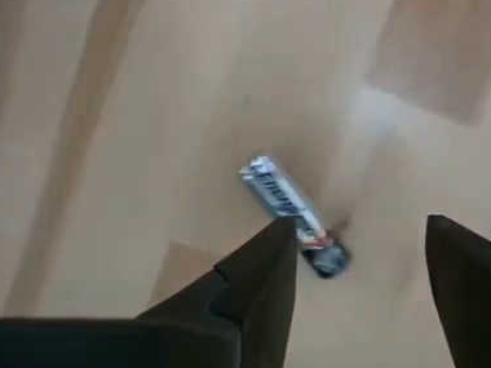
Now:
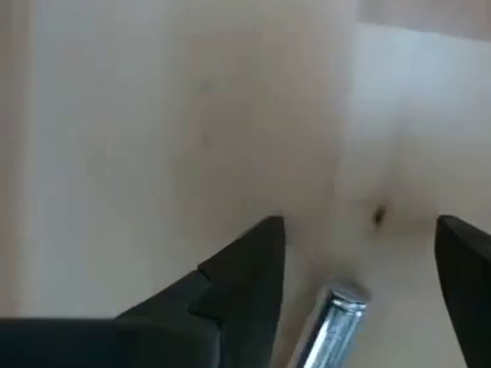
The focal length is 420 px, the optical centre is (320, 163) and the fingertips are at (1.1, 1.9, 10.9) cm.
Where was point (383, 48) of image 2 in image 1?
[373, 103]
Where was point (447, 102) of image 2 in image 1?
[410, 152]
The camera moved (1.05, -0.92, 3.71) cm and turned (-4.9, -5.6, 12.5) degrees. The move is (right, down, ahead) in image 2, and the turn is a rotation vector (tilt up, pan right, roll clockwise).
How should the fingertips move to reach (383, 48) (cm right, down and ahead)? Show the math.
In image 1: (373, 103)
Lens distortion: small
With the camera's turn undone = (373, 103) rotated by (4.9, 5.6, -12.5) degrees = (398, 50)
Disparity in x = 398 − 383 = 15 px
Pixels from centre = 398 − 320 = 78 px
Depth = (focal length × move right − pixels from centre × move ahead) ÷ disparity = (420 × 1.05 − 78 × 3.71) ÷ 15 = (441 − 289.38) ÷ 15 = 151.62 ÷ 15 = 10.1 cm
Right of the camera = (x − centre x) × depth ÷ focal length = (383 − 320) × 10.1 ÷ 420 = 1.5 cm
Down from the camera = (y − centre y) × depth ÷ focal length = (48 − 163) × 10.1 ÷ 420 = -2.8 cm
Offset = (right, down, depth) − fingertips = (1.5, -2.8, 10.1) − (1.1, 1.9, 10.9) = (0.4, -4.7, -0.8) cm
Would the fingertips close on that exact spot? no
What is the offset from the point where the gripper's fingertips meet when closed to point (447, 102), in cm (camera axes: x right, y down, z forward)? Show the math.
In image 1: (410, 152)
Lens distortion: small
With the camera's turn undone = (410, 152) rotated by (4.9, 5.6, -12.5) degrees = (446, 91)
Disparity in y = 91 − 102 = -11 px
Pixels from centre = 91 − 163 = -72 px
Depth = (focal length × move down − pixels from centre × move ahead) ÷ disparity = (420 × (-0.92) − (-72) × 3.71) ÷ (-11) = (-386.4 − (-267.12)) ÷ (-11) = -119.28 ÷ (-11) = 10.8 cm
Right of the camera = (x − centre x) × depth ÷ focal length = (447 − 320) × 10.8 ÷ 420 = 3.3 cm
Down from the camera = (y − centre y) × depth ÷ focal length = (102 − 163) × 10.8 ÷ 420 = -1.6 cm
Offset = (right, down, depth) − fingertips = (3.3, -1.6, 10.8) − (1.1, 1.9, 10.9) = (2.2, -3.5, -0.1) cm
Would the fingertips close on that exact spot? no
